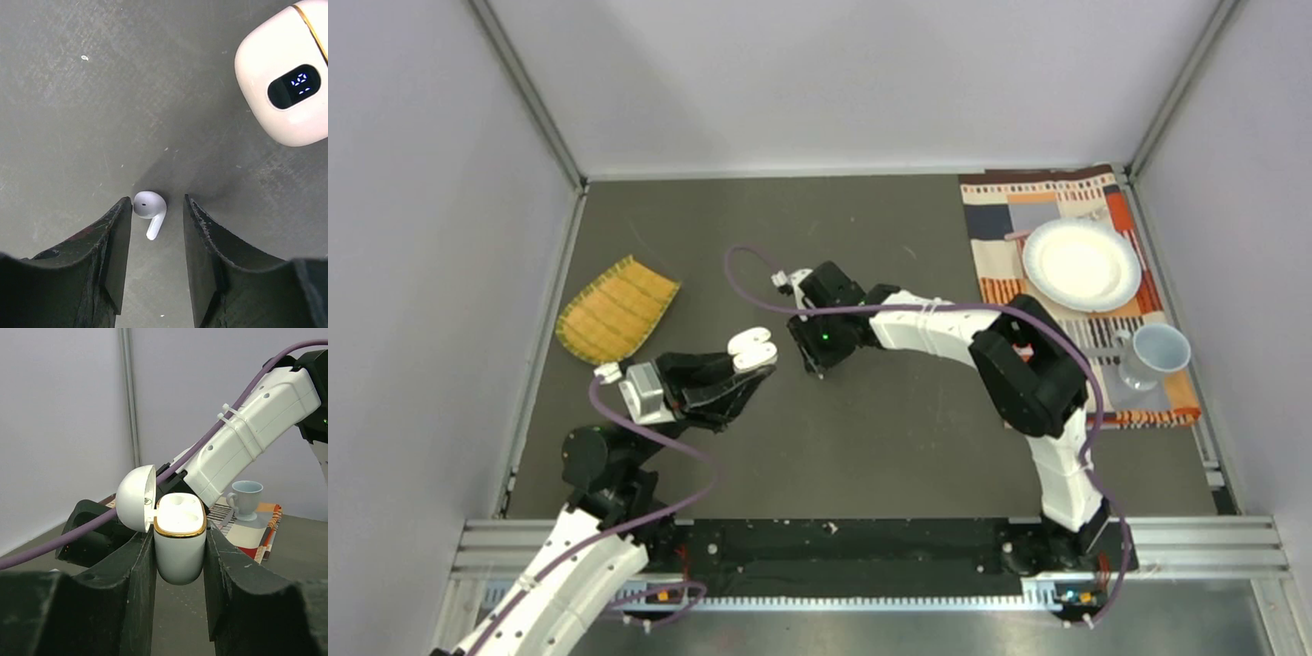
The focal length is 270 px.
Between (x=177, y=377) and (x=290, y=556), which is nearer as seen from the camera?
(x=290, y=556)

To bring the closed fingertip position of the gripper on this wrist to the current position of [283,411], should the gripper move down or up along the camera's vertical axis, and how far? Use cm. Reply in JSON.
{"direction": "up", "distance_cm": 11.0}

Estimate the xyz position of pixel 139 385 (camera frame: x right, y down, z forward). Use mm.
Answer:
(-87, -384, 967)

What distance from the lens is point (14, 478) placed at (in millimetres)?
695

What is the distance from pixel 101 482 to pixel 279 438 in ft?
1.99

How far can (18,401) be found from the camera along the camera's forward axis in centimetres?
67.0

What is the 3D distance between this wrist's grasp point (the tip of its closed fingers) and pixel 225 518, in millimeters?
641

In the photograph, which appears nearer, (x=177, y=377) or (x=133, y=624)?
(x=133, y=624)

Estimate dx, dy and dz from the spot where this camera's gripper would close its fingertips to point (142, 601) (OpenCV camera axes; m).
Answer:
(-0.016, 0.016, -0.062)

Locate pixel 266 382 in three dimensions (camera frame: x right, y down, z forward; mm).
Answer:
(122, -131, 310)

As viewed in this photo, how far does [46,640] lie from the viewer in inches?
1.40

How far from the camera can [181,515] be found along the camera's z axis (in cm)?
11.7

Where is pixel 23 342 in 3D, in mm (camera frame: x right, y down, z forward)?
(-339, -363, 658)

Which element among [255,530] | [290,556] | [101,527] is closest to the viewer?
[101,527]

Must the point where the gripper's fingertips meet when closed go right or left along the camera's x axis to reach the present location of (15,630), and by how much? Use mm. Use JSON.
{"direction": "left", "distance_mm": 26}

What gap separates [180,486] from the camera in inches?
11.27

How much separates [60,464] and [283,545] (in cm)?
65.6

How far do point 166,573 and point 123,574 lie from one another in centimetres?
3.8

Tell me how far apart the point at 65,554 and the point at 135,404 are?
821mm

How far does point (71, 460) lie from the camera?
0.83 meters

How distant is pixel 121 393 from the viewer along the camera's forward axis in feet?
3.17

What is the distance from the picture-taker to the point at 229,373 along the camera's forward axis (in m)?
0.79

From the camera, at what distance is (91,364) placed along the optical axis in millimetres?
835

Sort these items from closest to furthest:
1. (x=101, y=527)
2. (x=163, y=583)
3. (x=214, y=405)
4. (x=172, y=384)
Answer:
(x=101, y=527) → (x=163, y=583) → (x=214, y=405) → (x=172, y=384)

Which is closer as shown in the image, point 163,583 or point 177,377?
point 163,583

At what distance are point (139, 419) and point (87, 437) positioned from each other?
233 mm

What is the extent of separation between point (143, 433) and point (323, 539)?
0.71 meters
